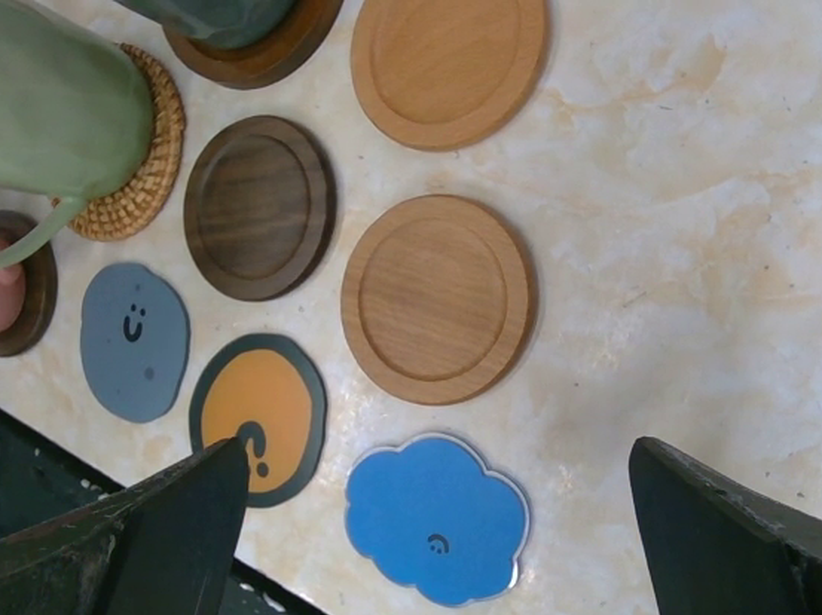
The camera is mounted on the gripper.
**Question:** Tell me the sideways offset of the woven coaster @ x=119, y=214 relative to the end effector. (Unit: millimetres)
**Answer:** left 178

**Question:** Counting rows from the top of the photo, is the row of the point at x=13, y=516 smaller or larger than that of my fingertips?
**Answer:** larger

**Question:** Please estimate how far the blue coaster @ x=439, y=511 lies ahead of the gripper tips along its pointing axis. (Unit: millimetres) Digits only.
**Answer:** 52

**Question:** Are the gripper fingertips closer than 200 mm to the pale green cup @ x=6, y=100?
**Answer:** no

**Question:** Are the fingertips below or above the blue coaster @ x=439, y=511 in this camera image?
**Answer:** above

